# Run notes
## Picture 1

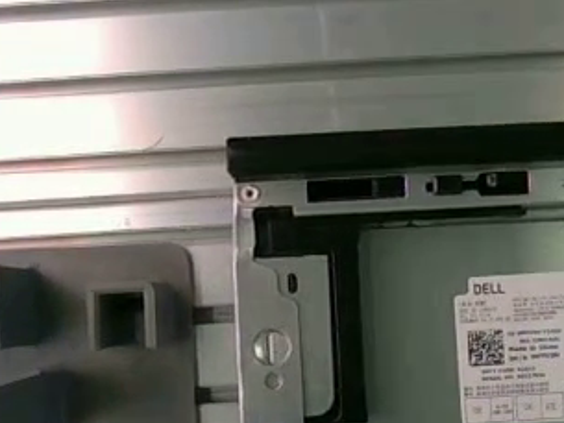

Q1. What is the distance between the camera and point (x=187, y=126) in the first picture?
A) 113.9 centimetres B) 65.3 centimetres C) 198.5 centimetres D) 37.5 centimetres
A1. D) 37.5 centimetres

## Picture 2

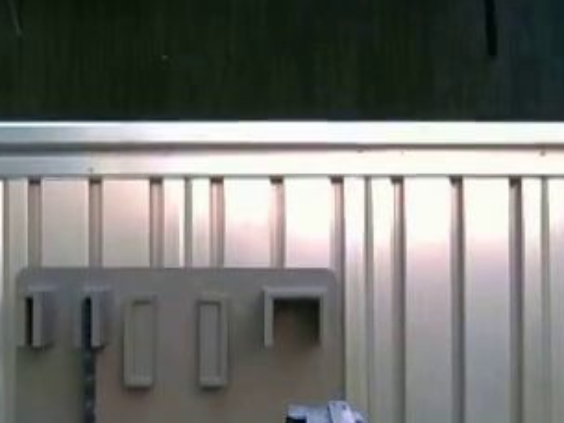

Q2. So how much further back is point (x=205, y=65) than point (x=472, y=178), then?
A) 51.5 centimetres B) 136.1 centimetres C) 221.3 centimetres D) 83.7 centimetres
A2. D) 83.7 centimetres

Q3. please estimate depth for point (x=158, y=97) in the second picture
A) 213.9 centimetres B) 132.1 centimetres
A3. B) 132.1 centimetres

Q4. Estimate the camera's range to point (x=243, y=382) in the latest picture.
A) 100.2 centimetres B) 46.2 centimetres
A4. B) 46.2 centimetres

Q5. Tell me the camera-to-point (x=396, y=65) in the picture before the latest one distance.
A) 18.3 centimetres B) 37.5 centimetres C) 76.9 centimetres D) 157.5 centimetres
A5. B) 37.5 centimetres

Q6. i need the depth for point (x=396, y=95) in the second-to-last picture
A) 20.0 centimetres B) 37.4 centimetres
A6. B) 37.4 centimetres

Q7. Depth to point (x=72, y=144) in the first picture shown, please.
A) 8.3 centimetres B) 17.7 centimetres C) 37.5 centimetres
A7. C) 37.5 centimetres

